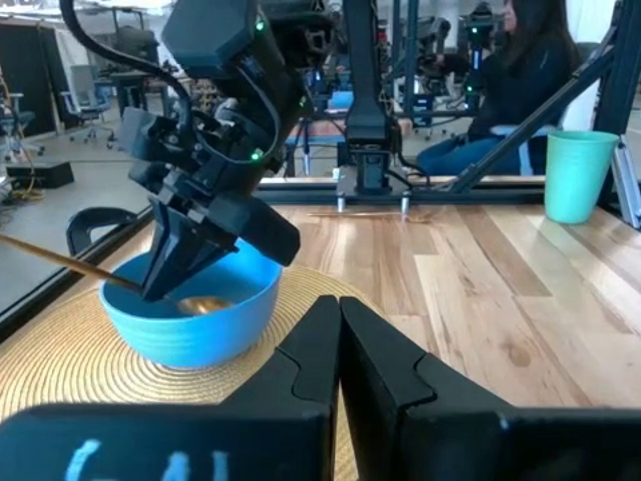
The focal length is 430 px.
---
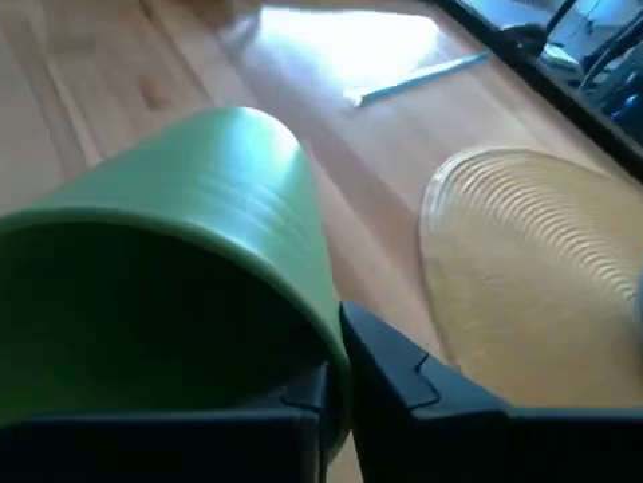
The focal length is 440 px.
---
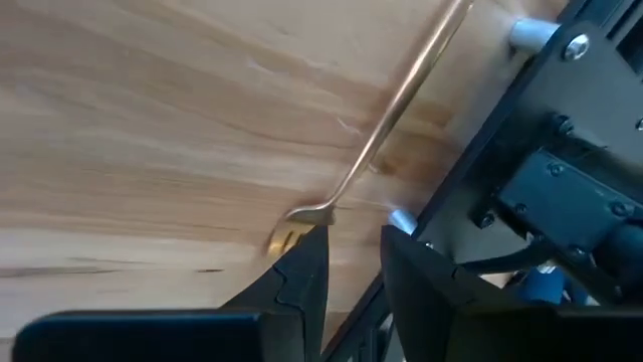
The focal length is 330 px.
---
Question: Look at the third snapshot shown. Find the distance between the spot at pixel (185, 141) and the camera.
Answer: 4.6in.

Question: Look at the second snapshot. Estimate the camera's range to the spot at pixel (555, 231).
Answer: 13.3in.

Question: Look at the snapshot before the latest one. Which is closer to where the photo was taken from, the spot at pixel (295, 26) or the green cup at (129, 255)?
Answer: The green cup at (129, 255).

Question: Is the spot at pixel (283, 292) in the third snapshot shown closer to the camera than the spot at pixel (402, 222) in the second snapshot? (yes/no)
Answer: Yes.

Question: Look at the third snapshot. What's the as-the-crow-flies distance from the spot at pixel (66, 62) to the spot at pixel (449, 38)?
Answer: 5.5in.

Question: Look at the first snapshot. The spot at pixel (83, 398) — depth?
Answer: 13.3in.

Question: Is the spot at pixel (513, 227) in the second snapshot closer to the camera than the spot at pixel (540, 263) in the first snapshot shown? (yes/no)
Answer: Yes.

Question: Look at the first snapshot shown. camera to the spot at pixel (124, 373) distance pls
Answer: 14.4in.

